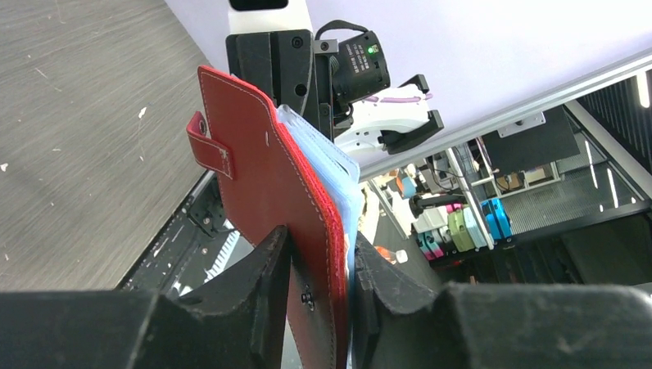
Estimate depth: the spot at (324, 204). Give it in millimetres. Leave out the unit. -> 106
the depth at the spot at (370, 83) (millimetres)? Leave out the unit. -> 328
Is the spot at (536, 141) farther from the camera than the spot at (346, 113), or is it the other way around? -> spot at (536, 141)
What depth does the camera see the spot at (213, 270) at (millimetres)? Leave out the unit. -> 613
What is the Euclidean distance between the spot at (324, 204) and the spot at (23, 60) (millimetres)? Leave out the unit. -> 564
